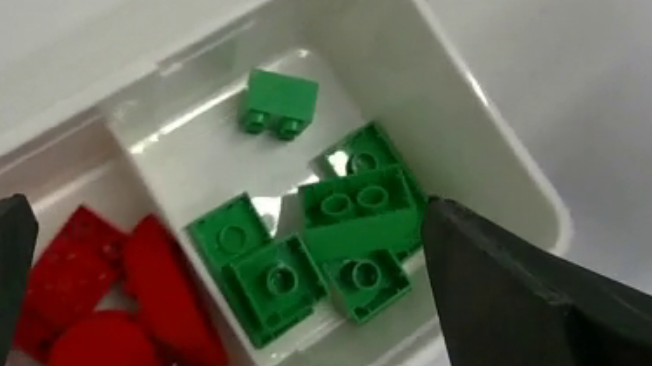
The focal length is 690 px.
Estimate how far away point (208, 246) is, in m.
0.308
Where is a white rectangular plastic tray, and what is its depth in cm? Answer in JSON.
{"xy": [163, 149], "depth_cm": 32.8}
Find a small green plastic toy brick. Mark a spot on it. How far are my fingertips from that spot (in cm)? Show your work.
Where the fingertips would meet: at (224, 213), depth ≈ 14.9 cm
Small green plastic toy brick: at (278, 101), depth ≈ 31.0 cm
Ahead = object depth - fingertip depth = 31.0 - 14.9 = 16.1 cm
Right of the fingertips ≈ 1.7 cm
Down from the fingertips ≈ -3.0 cm
Straight-line distance = sqrt(ahead^2 + right^2 + down^2) = sqrt(16.1^2 + 1.7^2 + (-3.0)^2) = 16.5 cm
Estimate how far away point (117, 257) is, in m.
0.291
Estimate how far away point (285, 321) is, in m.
0.303
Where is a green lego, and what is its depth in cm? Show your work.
Location: (363, 213)
Edge pixels: (355, 175), (365, 252)
Apparent span = sqrt((365 - 355)^2 + (252 - 175)^2) = 78 px
True span ≈ 3.7 cm
Distance from the camera = focal length * true span / apparent span = 690 * 3.7 / 78 = 32.7 cm
